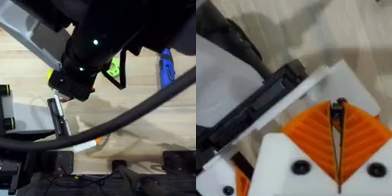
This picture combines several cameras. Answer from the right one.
quick q: the white holder at x=340, y=83 under 12 inches from the cam? Return a boolean. true
Looking at this photo, what's the depth of pixel x=224, y=87? [inches] Digits only. 8
Now determine: pixel x=320, y=191 or pixel x=245, y=105, which is farther from the camera? pixel x=245, y=105
Quick check: how far is pixel x=256, y=127 from the white holder at x=340, y=83? [inches] Digits only. 3
In this picture, how far from the camera is pixel x=225, y=88? [inches] Digits only. 8
What distance separates pixel x=255, y=115 from the camera? [inches] Digits only. 9
How far off is pixel x=274, y=83 from whoever took this picture? [inches] Digits only. 8
